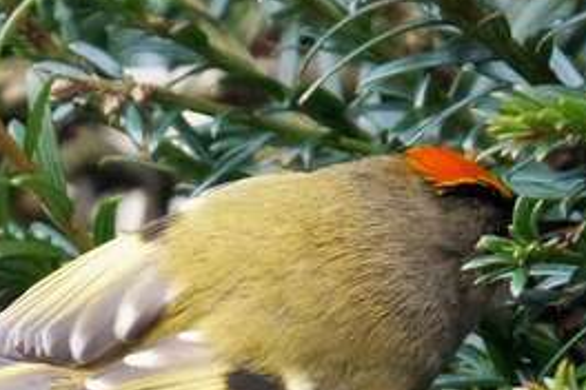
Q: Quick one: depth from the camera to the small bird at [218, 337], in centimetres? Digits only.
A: 39.6
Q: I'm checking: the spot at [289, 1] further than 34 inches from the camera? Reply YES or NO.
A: NO
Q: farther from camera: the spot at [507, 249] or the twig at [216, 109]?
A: twig at [216, 109]
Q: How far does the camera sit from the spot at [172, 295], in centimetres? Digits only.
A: 39.9
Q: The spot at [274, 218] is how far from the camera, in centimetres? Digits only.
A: 40.3
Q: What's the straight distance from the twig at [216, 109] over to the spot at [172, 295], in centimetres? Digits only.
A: 3.4
